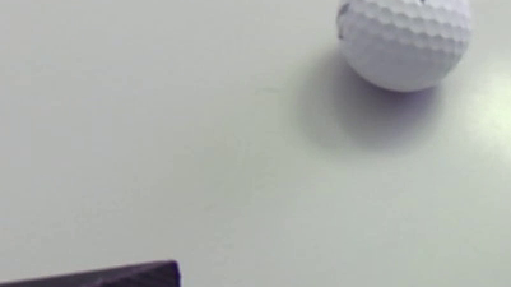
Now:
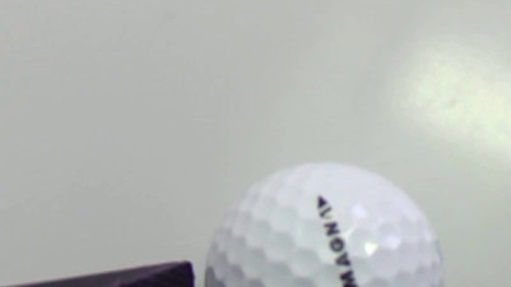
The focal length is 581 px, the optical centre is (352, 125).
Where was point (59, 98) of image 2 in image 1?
out of view
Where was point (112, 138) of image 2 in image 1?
out of view
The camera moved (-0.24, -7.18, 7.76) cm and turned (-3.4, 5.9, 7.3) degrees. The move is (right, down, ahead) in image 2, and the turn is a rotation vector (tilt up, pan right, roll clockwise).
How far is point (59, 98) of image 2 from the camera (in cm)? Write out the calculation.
Same point in image 1: out of view, so can't triangulate
Estimated depth ~ 14.1 cm
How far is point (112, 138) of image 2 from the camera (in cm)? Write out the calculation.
Same point in image 1: out of view, so can't triangulate
Estimated depth ~ 13.7 cm
